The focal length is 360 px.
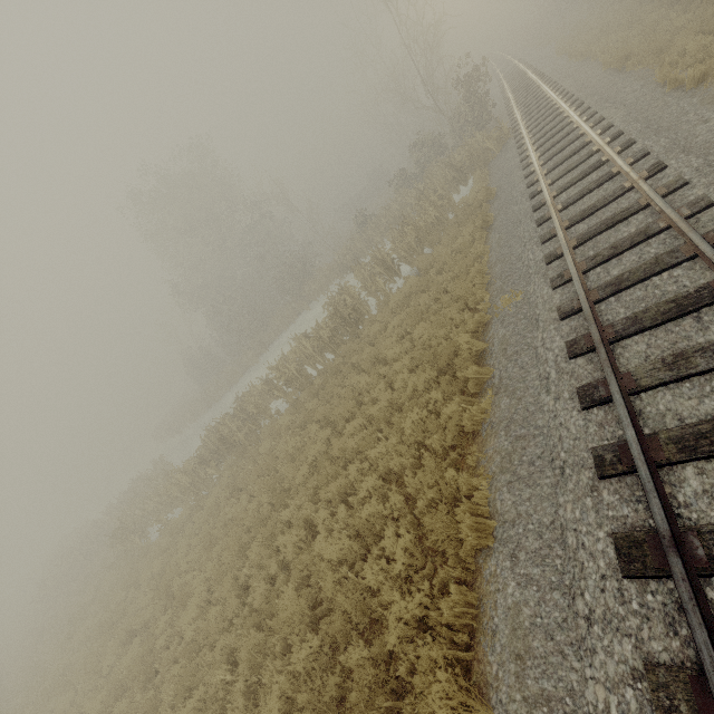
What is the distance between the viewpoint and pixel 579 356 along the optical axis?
547 centimetres

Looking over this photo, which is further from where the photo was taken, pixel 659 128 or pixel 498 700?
pixel 659 128

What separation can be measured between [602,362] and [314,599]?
6.78 metres

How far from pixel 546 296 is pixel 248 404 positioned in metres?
15.0

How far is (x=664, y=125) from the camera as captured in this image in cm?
831

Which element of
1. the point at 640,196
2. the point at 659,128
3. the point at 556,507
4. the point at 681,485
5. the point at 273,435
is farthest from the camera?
the point at 273,435

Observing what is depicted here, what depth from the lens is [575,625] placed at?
3527mm

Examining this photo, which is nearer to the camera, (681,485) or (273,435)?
(681,485)

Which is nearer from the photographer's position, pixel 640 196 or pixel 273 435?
pixel 640 196

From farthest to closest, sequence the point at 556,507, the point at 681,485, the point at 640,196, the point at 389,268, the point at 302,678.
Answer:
the point at 389,268, the point at 640,196, the point at 302,678, the point at 556,507, the point at 681,485

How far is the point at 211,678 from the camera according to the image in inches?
279

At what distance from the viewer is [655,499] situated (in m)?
3.39

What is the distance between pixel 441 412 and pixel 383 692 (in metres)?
4.60

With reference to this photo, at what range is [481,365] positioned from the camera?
794 centimetres

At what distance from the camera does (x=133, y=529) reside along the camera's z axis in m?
20.0

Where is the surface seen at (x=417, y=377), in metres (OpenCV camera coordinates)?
(1.54, 0.52, 9.06)

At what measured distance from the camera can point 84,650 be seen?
1396 cm
